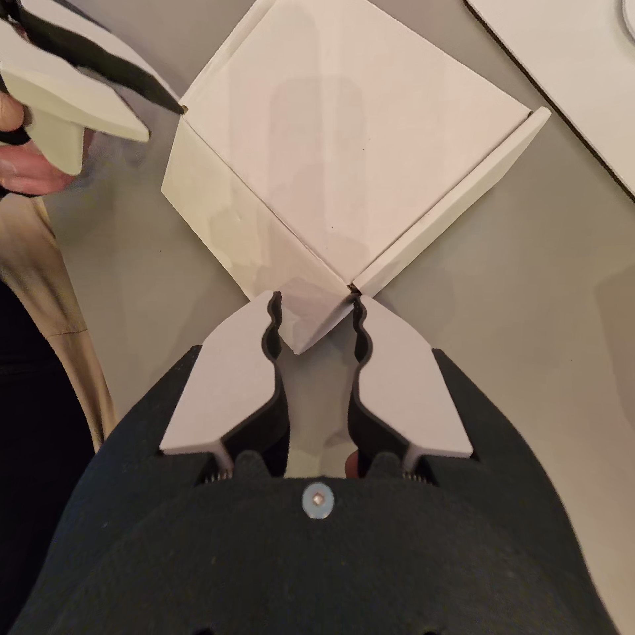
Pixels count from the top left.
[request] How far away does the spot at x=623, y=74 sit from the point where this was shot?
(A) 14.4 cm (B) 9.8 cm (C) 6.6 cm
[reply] (A)
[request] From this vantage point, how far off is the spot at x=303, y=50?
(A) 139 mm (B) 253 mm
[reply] (A)
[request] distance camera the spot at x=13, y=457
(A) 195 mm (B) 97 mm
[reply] (A)
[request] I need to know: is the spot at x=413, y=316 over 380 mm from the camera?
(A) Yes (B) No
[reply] (B)
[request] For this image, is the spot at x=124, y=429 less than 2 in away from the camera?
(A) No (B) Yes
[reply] (A)
